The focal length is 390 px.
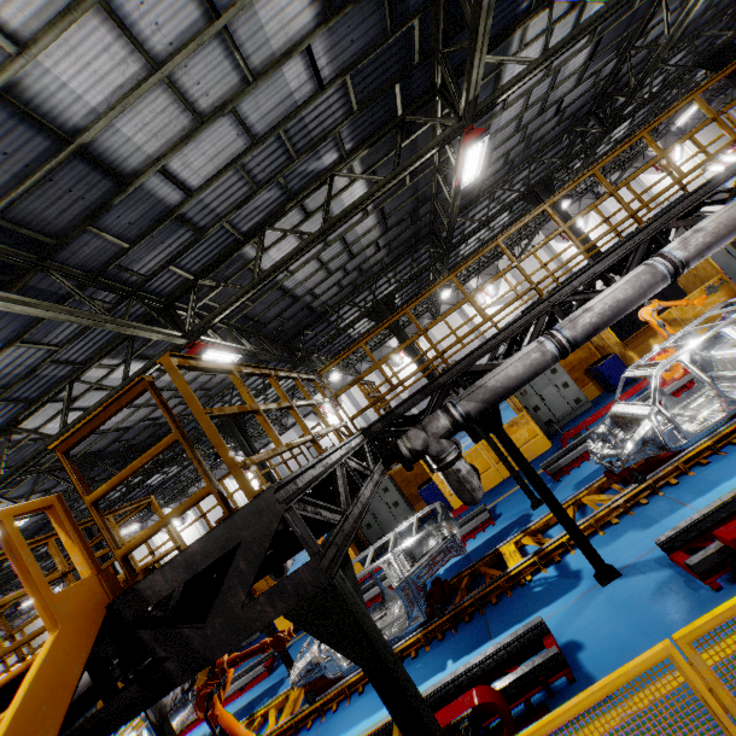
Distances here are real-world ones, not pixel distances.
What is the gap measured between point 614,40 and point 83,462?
71.3ft

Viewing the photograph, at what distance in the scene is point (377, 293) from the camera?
1849cm

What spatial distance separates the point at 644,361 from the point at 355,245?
855 centimetres

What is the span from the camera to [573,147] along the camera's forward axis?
17677 millimetres

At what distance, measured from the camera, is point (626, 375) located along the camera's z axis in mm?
8517

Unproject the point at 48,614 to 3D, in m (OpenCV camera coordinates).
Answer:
(-2.22, 1.71, 2.72)

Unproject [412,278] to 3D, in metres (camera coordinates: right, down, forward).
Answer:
(1.79, -3.66, 15.58)

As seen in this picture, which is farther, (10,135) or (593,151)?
(593,151)

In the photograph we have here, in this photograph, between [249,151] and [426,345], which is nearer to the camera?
[249,151]

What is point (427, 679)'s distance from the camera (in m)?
6.83

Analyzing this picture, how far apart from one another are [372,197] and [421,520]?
1242 centimetres

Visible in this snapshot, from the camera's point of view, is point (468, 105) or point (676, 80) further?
point (676, 80)

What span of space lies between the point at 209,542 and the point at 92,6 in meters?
5.25

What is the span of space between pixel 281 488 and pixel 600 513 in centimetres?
707

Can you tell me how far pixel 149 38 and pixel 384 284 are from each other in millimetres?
13657

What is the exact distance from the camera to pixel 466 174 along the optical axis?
9.16 metres

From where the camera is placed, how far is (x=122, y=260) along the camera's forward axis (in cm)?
702

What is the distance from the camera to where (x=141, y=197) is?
6144mm

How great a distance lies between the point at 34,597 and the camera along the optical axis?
275 cm

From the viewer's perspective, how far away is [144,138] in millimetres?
5361

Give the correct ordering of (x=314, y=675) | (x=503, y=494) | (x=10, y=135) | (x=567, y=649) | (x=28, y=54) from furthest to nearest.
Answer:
1. (x=503, y=494)
2. (x=314, y=675)
3. (x=567, y=649)
4. (x=10, y=135)
5. (x=28, y=54)

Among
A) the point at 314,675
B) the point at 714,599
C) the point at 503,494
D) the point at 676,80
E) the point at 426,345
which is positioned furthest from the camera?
the point at 426,345

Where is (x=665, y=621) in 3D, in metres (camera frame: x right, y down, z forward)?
(3.75, 3.20, 4.87)
